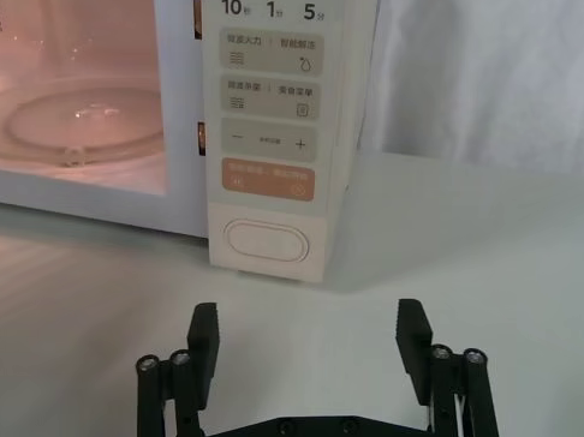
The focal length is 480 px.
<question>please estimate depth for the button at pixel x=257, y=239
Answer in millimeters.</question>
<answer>about 315 millimeters</answer>
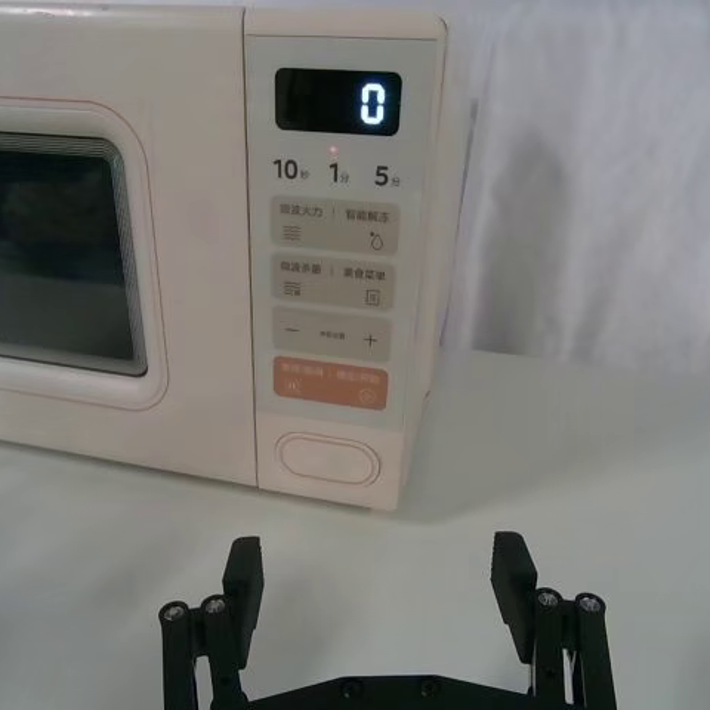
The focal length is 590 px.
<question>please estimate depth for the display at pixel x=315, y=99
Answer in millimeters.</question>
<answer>about 239 millimeters</answer>
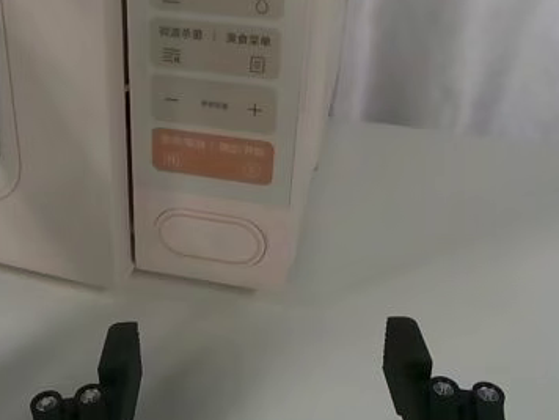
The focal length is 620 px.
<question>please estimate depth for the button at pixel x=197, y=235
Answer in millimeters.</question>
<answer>about 316 millimeters</answer>
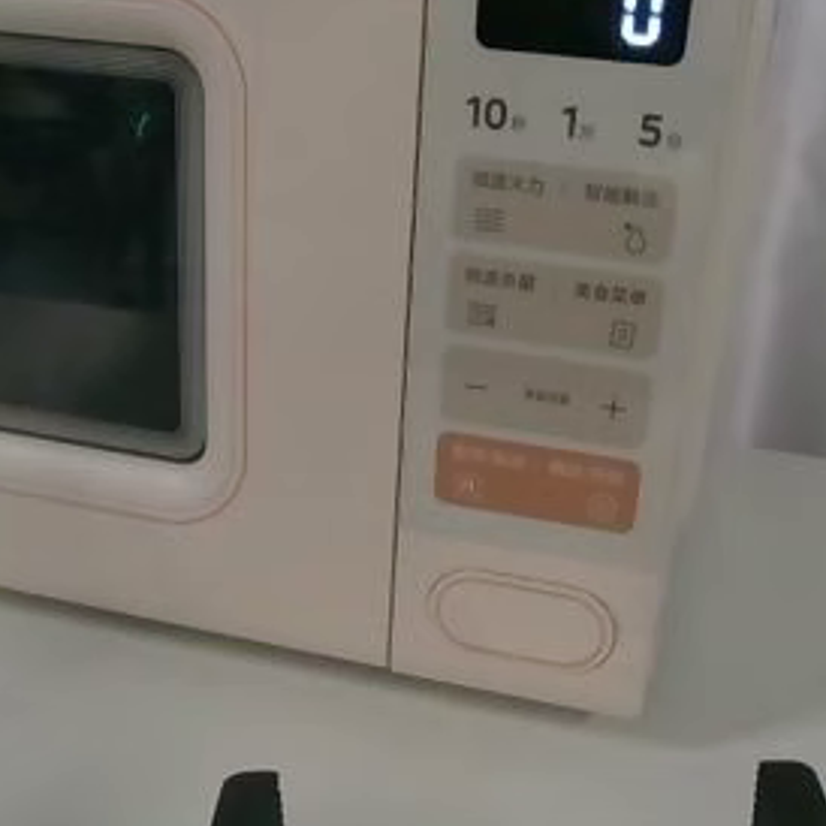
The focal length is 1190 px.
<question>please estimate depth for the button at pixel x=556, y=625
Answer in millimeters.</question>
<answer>about 359 millimeters</answer>
